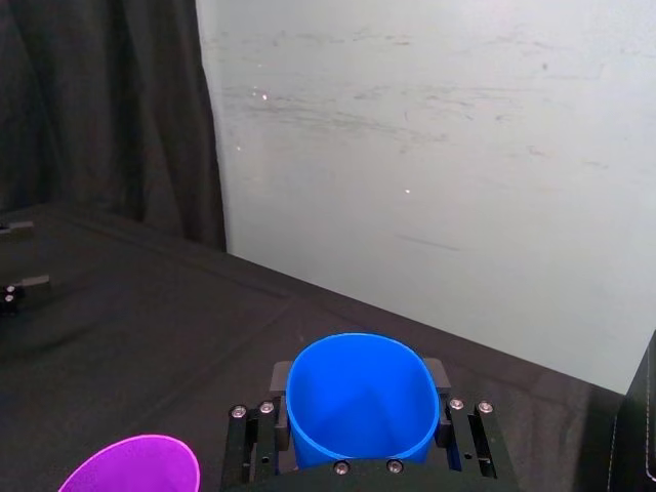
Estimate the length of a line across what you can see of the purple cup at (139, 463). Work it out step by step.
True span ~ 5.6 cm
Endpoints: (83, 463), (198, 463)
Span in pixels = 198 - 83 = 115 px
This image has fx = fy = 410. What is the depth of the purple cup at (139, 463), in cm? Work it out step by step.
Distance from the camera = focal length * true span / span in pixels = 410 * 5.6 / 115 = 20.0 cm
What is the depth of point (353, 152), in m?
0.73
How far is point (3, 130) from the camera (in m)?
0.67
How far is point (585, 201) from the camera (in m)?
0.56
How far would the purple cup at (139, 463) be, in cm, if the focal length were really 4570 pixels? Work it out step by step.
Distance from the camera = focal length * true span / span in pixels = 4570 * 5.6 / 115 = 222.5 cm
